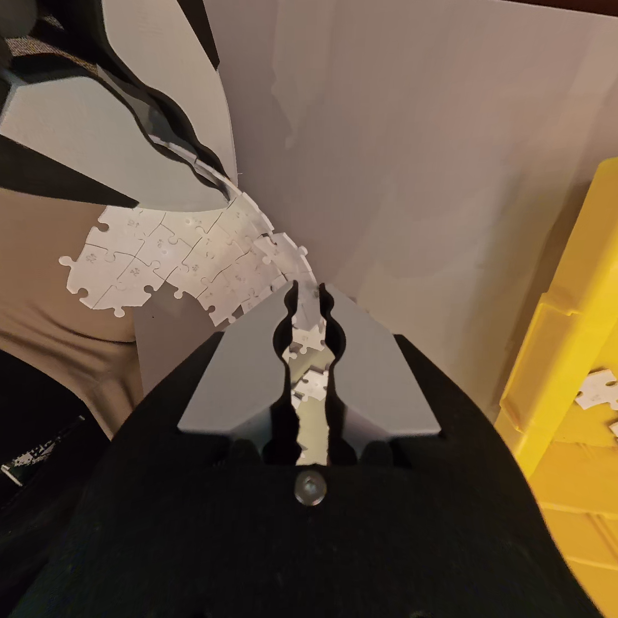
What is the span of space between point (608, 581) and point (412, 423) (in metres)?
0.191

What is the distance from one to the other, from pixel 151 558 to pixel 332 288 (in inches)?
4.03

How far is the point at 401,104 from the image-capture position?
13.7 cm

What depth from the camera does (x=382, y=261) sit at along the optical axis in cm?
17.3

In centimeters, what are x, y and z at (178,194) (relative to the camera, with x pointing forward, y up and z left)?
(11.6, 5.1, 5.8)

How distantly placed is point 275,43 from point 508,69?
11.6cm

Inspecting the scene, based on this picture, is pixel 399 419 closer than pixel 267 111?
Yes

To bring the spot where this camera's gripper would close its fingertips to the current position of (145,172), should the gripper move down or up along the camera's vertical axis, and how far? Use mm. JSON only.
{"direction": "up", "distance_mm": 38}

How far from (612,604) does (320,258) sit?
0.240 m

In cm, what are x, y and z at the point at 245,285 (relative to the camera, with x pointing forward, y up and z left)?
(18.6, 1.7, 4.5)

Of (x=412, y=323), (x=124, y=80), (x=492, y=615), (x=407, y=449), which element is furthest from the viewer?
(x=412, y=323)

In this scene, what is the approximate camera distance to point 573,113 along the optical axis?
0.417 ft

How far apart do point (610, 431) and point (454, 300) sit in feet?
0.518

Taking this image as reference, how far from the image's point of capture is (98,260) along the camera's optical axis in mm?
155

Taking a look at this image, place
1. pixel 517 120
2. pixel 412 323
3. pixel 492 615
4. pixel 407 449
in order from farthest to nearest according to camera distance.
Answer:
pixel 412 323, pixel 517 120, pixel 407 449, pixel 492 615

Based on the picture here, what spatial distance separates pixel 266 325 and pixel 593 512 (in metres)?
0.238

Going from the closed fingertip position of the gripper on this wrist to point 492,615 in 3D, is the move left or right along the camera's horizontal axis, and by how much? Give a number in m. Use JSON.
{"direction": "right", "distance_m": 0.025}

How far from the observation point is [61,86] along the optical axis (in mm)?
71

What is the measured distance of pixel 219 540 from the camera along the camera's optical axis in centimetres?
4.3

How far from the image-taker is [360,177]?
0.507 feet

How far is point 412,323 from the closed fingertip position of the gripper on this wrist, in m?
0.086

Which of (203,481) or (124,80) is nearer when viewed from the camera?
(203,481)

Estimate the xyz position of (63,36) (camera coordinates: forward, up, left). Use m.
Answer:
(0.094, 0.099, 0.089)

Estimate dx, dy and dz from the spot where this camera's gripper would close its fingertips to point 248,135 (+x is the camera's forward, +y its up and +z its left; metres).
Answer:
(0.003, 0.089, 0.037)

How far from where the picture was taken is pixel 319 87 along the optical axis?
0.140 metres

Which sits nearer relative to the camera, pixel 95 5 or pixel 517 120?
pixel 95 5

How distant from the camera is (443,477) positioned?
0.055 meters
